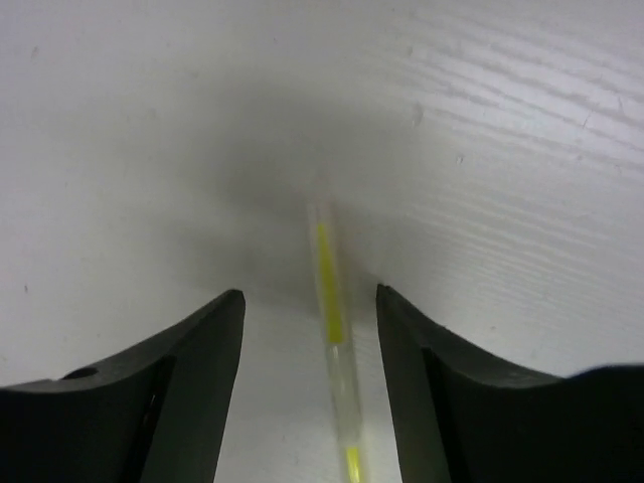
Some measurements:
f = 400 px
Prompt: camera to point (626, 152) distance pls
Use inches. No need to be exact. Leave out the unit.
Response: 5

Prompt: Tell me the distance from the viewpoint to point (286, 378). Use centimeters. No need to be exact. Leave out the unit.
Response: 17

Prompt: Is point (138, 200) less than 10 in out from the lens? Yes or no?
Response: yes

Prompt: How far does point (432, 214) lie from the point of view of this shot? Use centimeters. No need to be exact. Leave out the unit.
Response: 14

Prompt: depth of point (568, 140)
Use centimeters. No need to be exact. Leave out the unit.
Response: 13

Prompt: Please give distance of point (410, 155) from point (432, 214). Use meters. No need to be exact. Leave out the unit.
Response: 0.02

